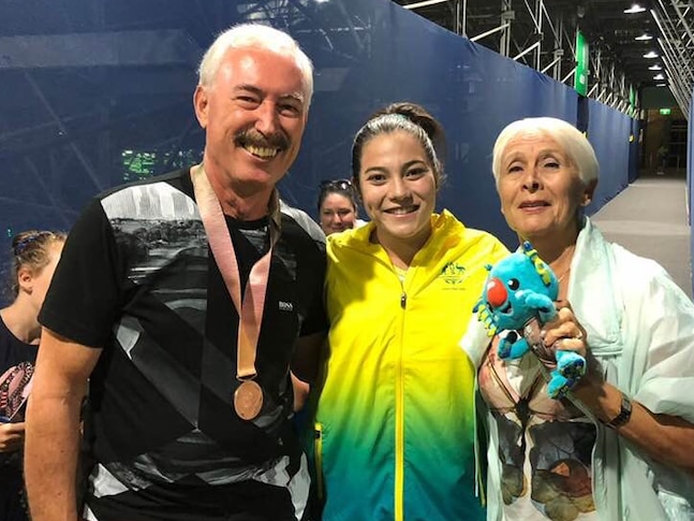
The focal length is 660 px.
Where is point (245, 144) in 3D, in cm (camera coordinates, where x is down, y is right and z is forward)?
(-23, -20, 132)

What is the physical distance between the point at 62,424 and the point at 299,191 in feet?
7.54

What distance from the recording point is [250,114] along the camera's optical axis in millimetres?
1312

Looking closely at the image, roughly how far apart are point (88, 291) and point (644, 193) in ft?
69.2

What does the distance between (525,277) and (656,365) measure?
303 millimetres

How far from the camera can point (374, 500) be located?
153 cm

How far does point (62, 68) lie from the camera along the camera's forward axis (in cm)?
219

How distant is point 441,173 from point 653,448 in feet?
2.70

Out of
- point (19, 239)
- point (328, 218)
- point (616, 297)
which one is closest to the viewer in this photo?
point (616, 297)

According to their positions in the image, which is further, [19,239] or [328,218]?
[328,218]

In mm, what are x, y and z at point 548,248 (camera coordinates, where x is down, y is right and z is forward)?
(-25, 425, 1380)

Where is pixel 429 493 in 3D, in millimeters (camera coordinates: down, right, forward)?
(529, 188, 1501)

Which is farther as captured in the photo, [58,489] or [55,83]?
[55,83]

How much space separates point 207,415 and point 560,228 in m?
0.79

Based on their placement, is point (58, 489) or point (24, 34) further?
point (24, 34)

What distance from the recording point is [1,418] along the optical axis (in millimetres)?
1861

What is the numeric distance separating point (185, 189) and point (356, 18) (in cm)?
296

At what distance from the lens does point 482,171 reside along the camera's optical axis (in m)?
6.29

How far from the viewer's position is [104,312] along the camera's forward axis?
1250 mm

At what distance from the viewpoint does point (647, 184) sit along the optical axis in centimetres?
2529

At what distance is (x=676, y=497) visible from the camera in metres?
1.23

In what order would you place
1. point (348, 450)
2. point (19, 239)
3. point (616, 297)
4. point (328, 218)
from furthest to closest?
point (328, 218) → point (19, 239) → point (348, 450) → point (616, 297)

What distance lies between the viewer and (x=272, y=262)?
55.9 inches
